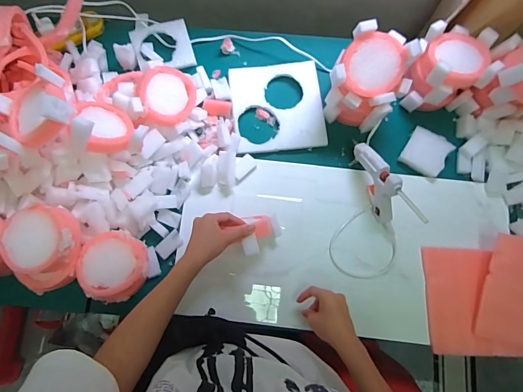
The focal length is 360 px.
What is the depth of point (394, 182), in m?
0.613
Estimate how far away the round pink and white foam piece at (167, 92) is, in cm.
64.4
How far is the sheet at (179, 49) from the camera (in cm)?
72.9
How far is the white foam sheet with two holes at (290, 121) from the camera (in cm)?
71.5
